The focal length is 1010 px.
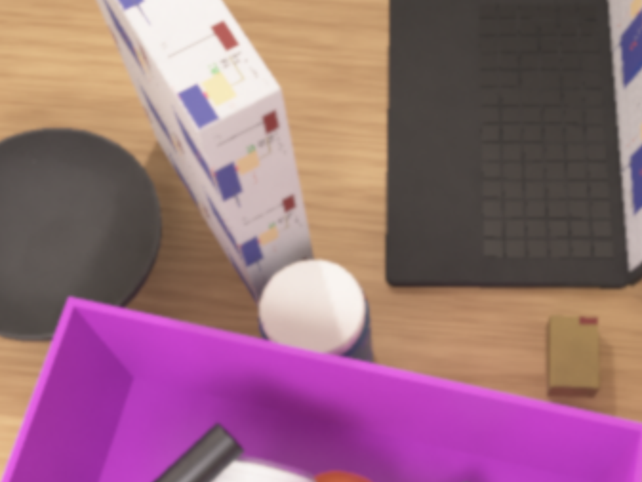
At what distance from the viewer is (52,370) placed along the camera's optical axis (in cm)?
68.6

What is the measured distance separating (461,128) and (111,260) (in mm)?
334

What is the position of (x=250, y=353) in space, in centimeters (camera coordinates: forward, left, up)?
(69.9, 4.9, -7.8)

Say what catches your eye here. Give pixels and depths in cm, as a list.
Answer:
- jar (317, 311): 73.4 cm
- laptop (572, 113): 91.8 cm

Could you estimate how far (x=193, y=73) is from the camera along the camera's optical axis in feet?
2.011

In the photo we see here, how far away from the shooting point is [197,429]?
2.719ft

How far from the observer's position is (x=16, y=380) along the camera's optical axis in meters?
0.862

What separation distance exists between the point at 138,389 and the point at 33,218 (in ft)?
0.623

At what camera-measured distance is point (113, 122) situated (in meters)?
0.962

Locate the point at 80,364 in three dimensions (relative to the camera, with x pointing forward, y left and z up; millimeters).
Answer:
(733, 172, -89)

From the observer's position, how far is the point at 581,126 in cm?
91.1

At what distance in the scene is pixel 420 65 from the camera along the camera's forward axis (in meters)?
0.951

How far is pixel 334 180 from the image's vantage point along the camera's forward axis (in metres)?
0.921
